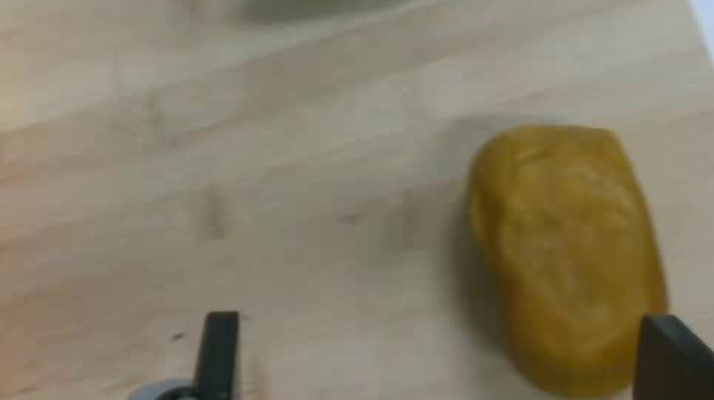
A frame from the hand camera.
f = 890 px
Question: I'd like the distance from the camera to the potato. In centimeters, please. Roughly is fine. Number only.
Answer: 30

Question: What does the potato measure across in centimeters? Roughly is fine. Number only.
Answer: 5

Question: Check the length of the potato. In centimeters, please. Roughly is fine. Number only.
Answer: 9

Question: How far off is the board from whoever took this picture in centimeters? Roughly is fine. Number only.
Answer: 37

